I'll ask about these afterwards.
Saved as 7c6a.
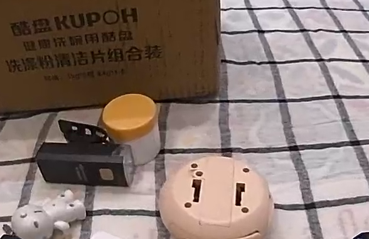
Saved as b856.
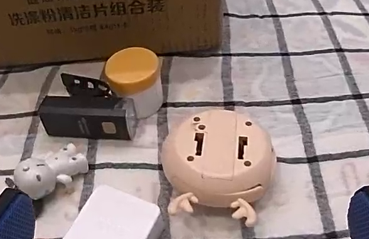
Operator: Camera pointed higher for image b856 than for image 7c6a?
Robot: No
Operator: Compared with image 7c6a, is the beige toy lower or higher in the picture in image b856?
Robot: Higher
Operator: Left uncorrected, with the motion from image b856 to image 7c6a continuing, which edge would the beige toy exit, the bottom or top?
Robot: Bottom
